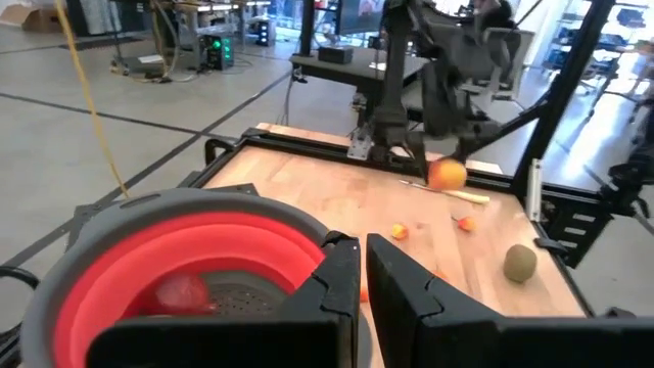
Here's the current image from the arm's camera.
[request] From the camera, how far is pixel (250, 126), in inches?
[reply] 127.7
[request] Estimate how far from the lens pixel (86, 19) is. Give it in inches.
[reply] 190.6
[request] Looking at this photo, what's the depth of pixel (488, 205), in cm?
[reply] 78.7
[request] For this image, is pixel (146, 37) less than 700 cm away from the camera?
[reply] yep
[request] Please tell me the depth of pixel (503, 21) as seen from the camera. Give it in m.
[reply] 0.490
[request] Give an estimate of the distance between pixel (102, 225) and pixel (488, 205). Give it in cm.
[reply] 77.0
